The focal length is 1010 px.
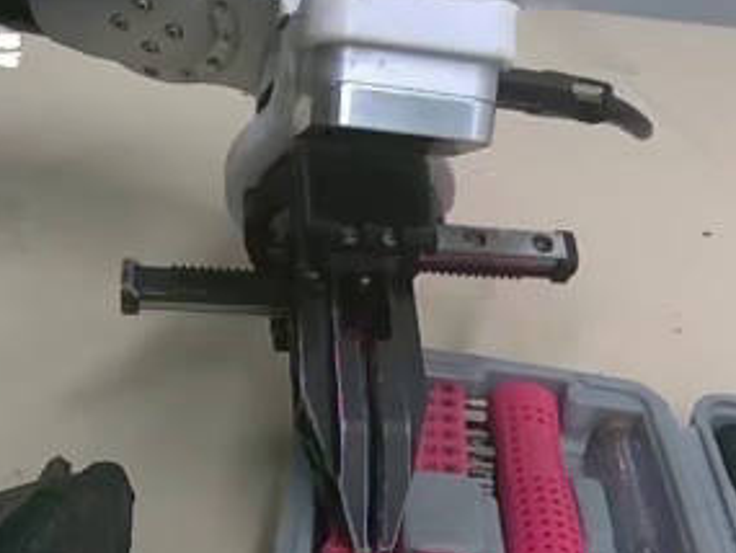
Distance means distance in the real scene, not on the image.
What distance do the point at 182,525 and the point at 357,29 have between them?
0.432 ft

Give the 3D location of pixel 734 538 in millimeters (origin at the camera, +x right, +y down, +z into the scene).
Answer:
(102, 73, 271)

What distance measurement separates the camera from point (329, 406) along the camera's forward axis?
0.249m

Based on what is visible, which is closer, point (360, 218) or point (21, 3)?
point (360, 218)

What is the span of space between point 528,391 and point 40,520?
0.247 metres

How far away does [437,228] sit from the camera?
10.30 inches

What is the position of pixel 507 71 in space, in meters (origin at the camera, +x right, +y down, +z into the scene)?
(0.031, -0.046, 0.234)

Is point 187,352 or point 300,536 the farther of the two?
point 187,352

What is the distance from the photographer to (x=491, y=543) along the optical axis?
0.850 ft

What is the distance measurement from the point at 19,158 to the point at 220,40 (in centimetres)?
15.1

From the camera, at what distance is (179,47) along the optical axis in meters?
0.317

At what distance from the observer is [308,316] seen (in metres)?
0.259

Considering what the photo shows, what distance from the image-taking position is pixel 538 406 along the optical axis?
307 millimetres

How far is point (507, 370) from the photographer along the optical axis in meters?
0.318

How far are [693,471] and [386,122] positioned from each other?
147 millimetres

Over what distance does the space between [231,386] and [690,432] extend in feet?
0.474

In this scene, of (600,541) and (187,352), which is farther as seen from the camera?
(187,352)

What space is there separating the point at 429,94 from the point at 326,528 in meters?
0.110

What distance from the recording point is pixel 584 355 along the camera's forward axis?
0.369 metres

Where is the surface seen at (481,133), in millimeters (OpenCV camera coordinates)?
(24, -30, 223)

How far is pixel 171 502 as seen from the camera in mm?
265
